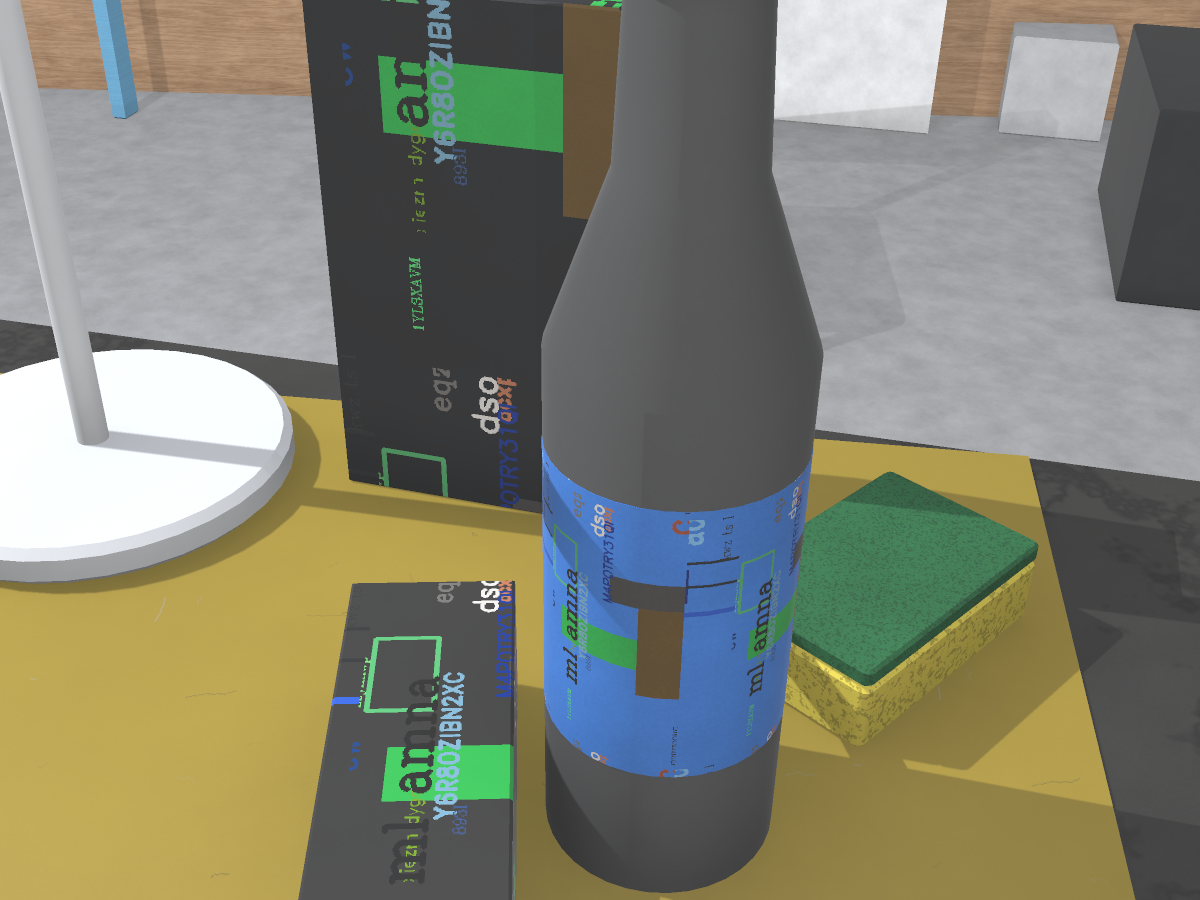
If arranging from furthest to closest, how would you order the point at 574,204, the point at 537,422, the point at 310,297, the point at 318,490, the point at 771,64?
the point at 310,297
the point at 318,490
the point at 537,422
the point at 574,204
the point at 771,64

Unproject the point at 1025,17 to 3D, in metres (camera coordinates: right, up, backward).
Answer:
(0.934, 0.950, -3.045)

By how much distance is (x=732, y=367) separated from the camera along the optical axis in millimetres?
270

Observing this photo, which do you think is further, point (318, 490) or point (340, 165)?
point (318, 490)

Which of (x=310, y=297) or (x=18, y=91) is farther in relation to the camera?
(x=310, y=297)

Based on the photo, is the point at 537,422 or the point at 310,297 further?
the point at 310,297

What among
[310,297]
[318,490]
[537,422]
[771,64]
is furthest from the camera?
[310,297]

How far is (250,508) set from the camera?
47.2 cm

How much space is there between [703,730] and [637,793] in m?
0.025

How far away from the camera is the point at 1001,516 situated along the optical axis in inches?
19.09

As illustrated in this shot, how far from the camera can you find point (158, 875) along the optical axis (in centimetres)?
34.7

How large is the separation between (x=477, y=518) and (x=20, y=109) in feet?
0.636

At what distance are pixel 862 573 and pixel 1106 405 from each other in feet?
5.871

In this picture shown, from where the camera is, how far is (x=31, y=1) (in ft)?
10.286

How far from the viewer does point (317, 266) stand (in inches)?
95.83

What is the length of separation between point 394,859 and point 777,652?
97mm

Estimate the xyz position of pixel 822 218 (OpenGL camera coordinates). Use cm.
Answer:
(42.5, 44.2, -264.9)

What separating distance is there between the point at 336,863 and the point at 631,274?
14.3cm

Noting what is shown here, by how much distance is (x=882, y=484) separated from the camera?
44.8cm

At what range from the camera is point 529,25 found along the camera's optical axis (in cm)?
39.2

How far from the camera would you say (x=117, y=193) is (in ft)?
8.873

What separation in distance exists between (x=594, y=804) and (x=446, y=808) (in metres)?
0.039

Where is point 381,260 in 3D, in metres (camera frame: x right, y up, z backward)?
(-0.070, 0.061, -0.446)
